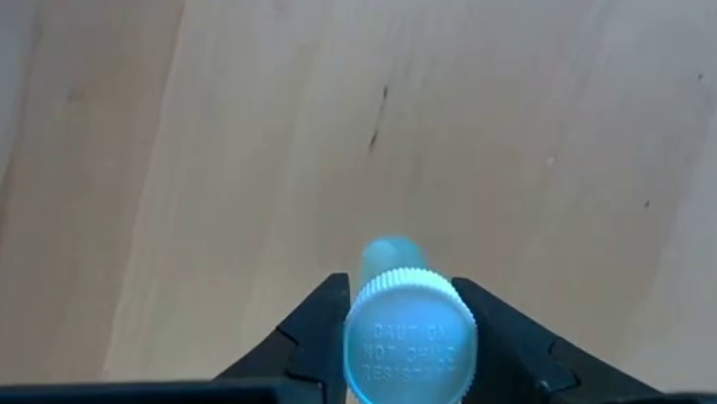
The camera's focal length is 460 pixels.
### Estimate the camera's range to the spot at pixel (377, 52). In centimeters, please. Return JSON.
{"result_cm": 15.6}

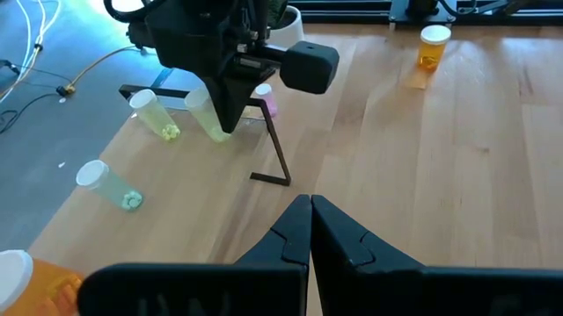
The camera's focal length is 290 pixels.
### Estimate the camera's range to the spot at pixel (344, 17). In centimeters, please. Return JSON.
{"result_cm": 64.5}

